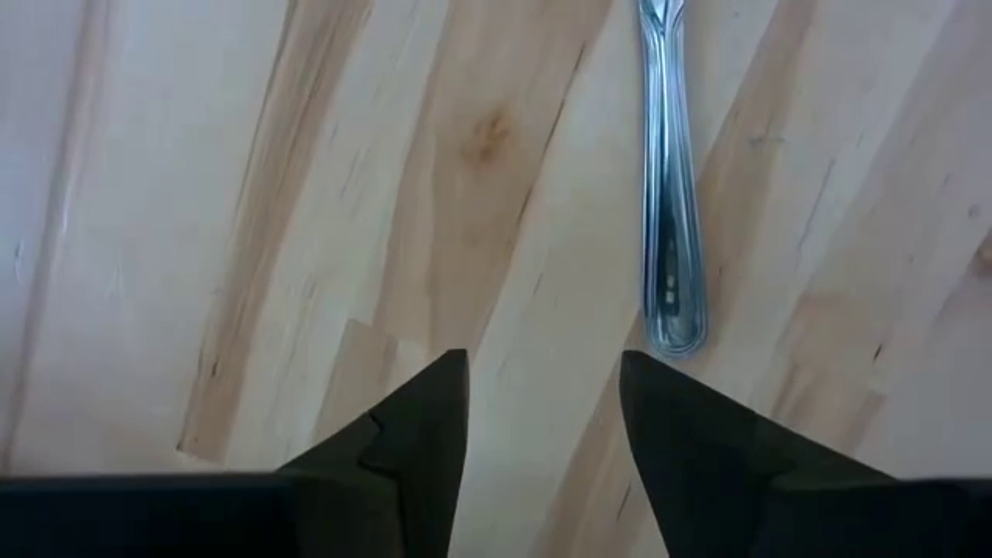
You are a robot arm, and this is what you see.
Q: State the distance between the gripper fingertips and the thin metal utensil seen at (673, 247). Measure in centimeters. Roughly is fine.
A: roughly 7 cm
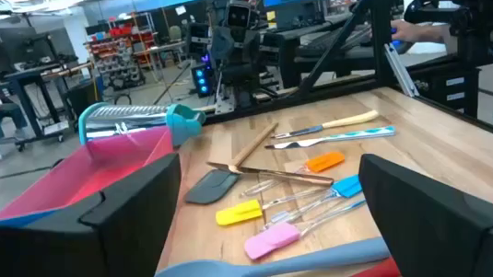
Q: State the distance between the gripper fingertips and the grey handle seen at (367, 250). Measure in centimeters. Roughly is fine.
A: roughly 19 cm
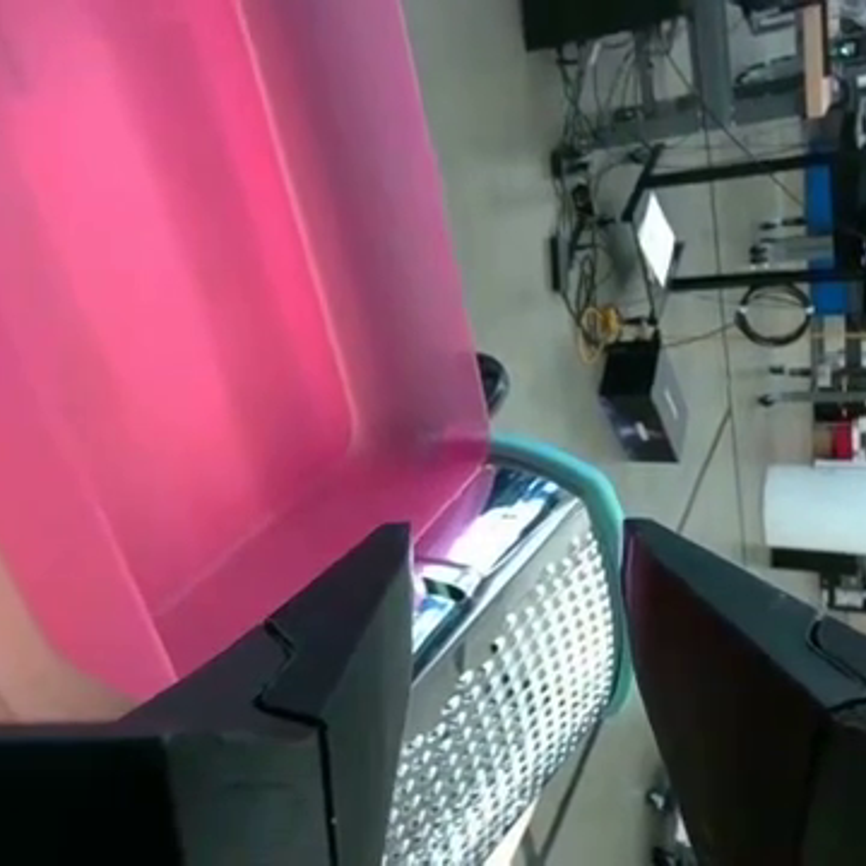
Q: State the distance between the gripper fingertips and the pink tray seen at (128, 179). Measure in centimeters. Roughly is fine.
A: roughly 22 cm
